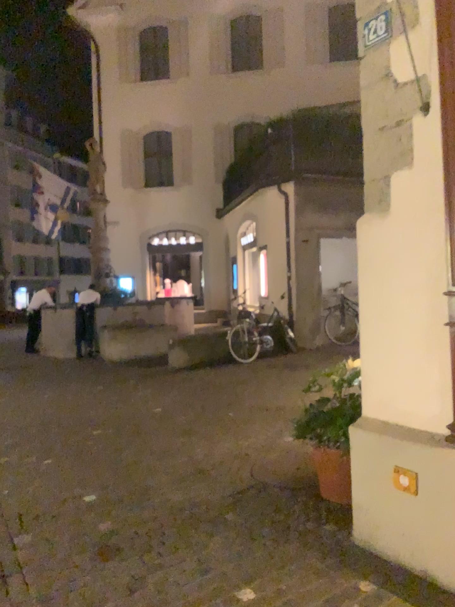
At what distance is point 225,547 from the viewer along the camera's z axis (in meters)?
3.01

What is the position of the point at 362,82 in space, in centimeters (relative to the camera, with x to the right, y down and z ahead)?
(80, -125, 299)

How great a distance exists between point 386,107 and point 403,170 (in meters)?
0.38

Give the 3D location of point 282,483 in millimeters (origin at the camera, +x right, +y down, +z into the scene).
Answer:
(415, 1395, 3805)

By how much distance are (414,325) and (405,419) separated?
53 centimetres

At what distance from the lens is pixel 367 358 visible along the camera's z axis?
301 centimetres

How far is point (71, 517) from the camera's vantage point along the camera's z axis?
3521 mm

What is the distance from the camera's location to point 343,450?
3.27 metres

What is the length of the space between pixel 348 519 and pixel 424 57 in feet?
8.59

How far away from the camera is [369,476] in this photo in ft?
9.19

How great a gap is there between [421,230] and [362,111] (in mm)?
862

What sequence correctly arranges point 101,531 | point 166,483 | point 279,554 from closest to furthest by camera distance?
point 279,554 < point 101,531 < point 166,483

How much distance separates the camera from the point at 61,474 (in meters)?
4.29

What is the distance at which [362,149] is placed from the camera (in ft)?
9.84

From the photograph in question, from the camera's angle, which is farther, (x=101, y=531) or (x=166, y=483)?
(x=166, y=483)

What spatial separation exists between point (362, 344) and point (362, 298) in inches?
10.7

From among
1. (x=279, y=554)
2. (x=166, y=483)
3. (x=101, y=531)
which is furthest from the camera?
(x=166, y=483)

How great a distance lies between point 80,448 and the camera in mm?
4910

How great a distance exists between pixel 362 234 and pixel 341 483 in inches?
63.3

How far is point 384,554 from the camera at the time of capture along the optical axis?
9.04 feet

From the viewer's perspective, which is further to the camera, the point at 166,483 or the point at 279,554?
the point at 166,483

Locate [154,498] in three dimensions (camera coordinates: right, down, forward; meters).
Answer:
(-0.53, 1.47, 3.73)
